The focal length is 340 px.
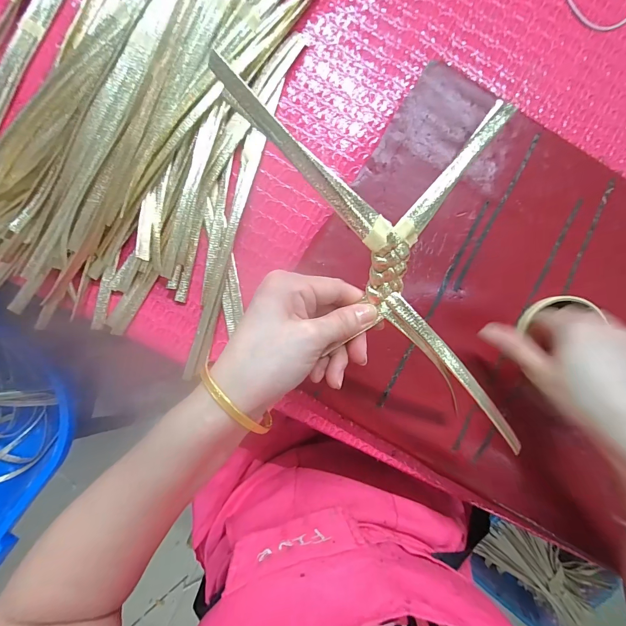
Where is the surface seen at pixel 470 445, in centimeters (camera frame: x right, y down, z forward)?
(13.7, 11.4, 28.0)

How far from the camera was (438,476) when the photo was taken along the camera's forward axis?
29.6 cm

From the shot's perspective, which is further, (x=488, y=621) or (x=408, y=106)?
(x=408, y=106)

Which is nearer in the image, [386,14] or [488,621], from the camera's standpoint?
[488,621]

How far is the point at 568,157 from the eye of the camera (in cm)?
28.2

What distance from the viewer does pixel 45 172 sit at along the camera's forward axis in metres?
0.274

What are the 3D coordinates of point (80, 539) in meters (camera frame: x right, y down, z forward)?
(-0.132, 0.130, 0.200)

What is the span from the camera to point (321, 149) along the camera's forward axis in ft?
1.008

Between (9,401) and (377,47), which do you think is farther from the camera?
(9,401)

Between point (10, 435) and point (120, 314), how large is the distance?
0.498 metres

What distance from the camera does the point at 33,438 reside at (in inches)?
24.41

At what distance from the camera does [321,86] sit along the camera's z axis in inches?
12.15

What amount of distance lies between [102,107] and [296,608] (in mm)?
367

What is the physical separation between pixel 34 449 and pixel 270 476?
50.0 centimetres

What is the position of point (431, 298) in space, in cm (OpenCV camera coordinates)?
(10.4, -1.2, 28.5)

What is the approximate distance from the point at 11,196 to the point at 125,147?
103mm

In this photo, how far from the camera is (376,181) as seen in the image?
28.6cm

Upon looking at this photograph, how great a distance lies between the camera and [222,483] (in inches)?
15.93

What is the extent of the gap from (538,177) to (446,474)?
0.274 metres

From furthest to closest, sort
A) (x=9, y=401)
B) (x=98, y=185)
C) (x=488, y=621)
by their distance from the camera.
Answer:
(x=9, y=401) > (x=98, y=185) > (x=488, y=621)

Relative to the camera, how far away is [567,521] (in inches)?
11.02

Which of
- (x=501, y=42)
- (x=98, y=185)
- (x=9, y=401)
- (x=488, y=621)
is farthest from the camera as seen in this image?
(x=9, y=401)

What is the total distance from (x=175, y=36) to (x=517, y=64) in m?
0.302
